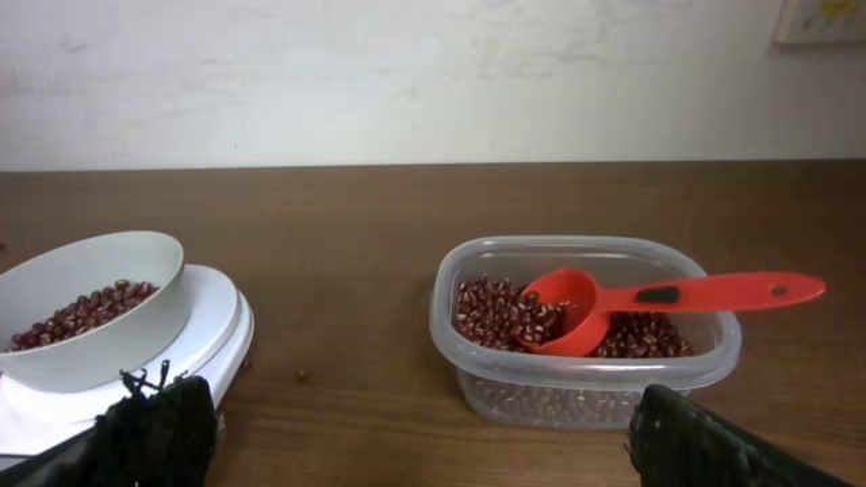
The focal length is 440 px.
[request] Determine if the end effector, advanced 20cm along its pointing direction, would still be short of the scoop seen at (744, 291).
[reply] no
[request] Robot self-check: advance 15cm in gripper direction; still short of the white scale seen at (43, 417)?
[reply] no
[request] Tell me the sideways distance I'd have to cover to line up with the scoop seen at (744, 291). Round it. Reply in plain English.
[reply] The sideways correction needed to align the end effector with the scoop seen at (744, 291) is 14cm right.
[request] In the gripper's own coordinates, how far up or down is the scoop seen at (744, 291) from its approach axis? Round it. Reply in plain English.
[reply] The gripper's vertical error to the scoop seen at (744, 291), expressed in its own frame, is 3cm down.
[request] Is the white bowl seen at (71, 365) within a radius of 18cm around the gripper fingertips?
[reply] no
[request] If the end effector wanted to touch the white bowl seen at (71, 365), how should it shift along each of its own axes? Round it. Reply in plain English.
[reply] Using the gripper's own axes, the move from the fingertips to the white bowl seen at (71, 365) is 20cm left, 9cm down and 11cm forward.
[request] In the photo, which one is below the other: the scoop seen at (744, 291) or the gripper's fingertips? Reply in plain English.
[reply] The gripper's fingertips appear below the scoop seen at (744, 291) in the photo.
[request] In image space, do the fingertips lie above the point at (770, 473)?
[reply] Yes.
